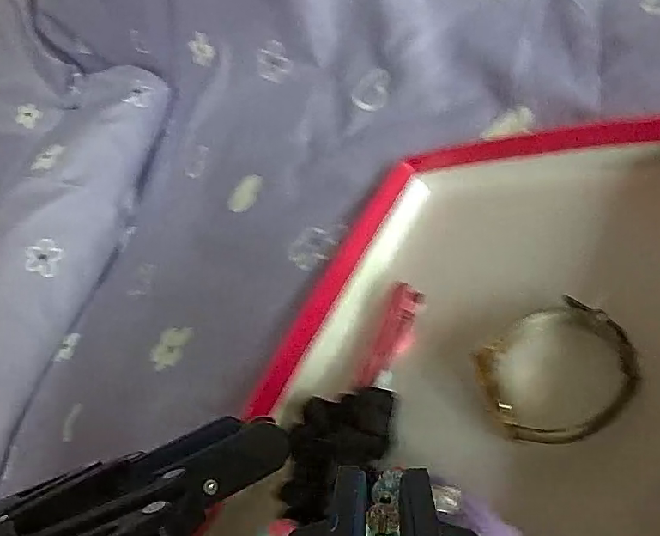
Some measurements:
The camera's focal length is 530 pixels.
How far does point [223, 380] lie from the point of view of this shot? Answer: 32.3 centimetres.
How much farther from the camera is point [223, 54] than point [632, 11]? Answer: 29.0 centimetres.
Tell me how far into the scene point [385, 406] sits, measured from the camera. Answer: 21.7 centimetres.
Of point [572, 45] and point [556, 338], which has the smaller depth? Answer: Point [556, 338].
